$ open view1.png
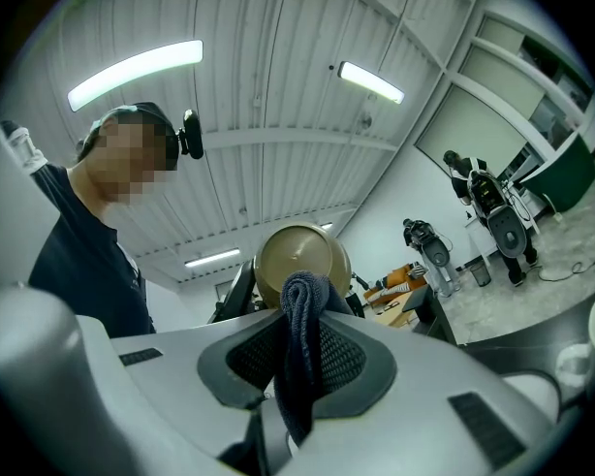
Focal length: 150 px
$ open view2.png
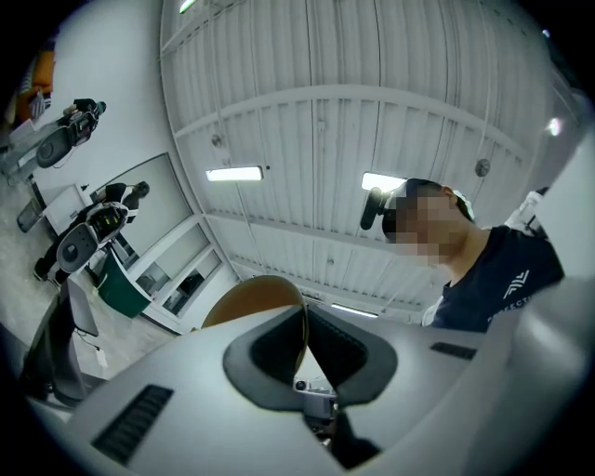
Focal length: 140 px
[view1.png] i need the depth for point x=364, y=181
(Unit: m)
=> Looks like 3.38 m.
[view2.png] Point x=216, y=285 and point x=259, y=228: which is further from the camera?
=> Point x=216, y=285 is more distant.
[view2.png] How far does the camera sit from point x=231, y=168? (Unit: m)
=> 1.79 m from the camera.
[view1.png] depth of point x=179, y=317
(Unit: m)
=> Point x=179, y=317 sits about 3.32 m away.
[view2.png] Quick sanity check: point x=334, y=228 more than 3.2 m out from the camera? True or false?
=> False.
